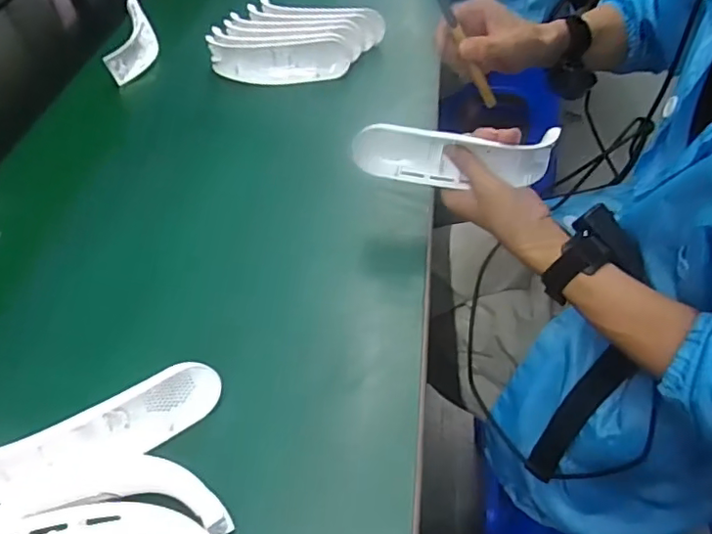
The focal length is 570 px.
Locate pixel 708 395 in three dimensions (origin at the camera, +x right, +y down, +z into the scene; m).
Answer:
(0.267, 0.097, 0.429)

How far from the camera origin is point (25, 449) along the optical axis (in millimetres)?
397

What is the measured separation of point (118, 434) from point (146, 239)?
0.912ft

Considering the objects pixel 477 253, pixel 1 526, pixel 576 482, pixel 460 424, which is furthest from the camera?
pixel 460 424

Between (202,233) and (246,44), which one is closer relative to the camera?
(202,233)

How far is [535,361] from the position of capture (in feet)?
2.13

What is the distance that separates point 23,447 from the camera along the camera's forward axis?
15.64 inches

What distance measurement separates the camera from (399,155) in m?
0.53

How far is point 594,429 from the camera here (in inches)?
23.52

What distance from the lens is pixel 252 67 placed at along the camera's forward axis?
0.77 metres

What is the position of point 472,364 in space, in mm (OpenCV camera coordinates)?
(152, 127, 743)

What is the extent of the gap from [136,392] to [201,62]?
565mm

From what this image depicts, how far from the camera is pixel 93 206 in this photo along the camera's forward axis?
66.3cm

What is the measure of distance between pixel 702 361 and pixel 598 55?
0.42 meters

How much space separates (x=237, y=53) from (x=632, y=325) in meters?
0.59

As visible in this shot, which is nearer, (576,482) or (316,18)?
(576,482)

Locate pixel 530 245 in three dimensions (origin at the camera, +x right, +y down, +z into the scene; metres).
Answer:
(0.158, -0.019, 0.516)

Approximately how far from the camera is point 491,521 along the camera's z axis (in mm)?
931

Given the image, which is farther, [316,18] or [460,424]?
[460,424]

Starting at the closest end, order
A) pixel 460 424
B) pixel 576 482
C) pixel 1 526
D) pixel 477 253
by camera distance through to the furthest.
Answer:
pixel 1 526, pixel 576 482, pixel 477 253, pixel 460 424

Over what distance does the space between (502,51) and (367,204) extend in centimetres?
21.8

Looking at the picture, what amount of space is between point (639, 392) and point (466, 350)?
21.7 cm

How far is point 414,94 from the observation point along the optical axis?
2.432ft
